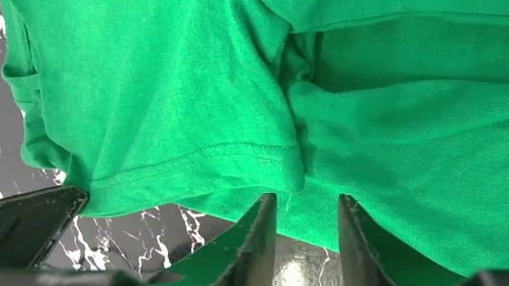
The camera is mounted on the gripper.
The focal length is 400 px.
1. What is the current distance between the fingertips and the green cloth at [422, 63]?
6.7 centimeters.
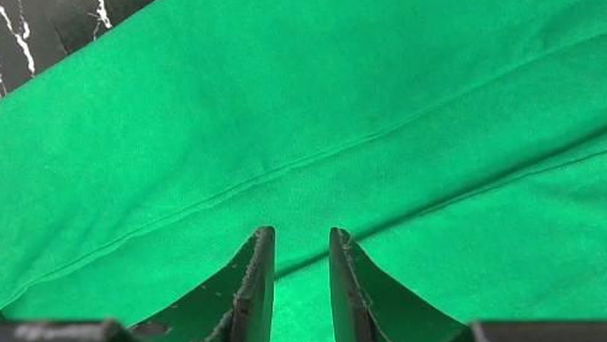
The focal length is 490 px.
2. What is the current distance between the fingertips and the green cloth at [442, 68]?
10.4 centimeters.
